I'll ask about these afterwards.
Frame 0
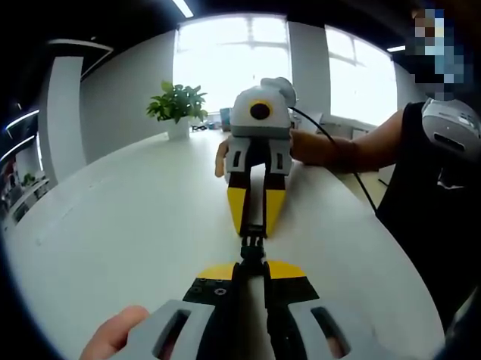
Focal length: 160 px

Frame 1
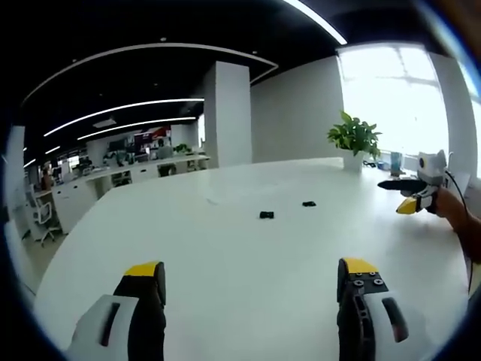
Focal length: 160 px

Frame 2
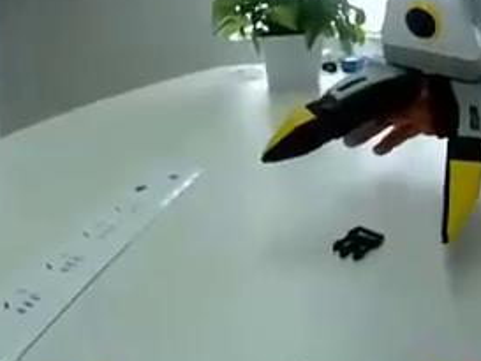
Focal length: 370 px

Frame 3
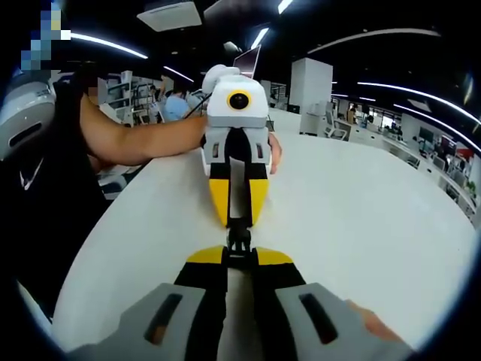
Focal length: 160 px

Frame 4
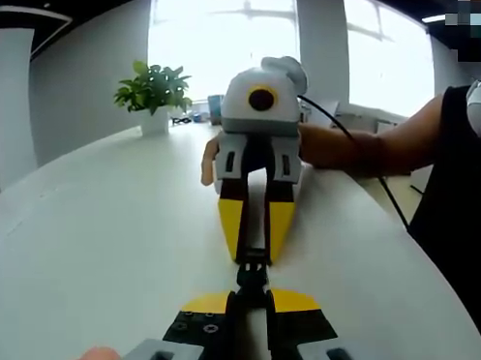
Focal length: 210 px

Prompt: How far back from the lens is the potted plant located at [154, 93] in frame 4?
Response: 75.9 cm.

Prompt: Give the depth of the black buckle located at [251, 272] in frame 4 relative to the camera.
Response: 12.7 cm.

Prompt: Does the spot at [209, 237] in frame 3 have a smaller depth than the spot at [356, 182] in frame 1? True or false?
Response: True.

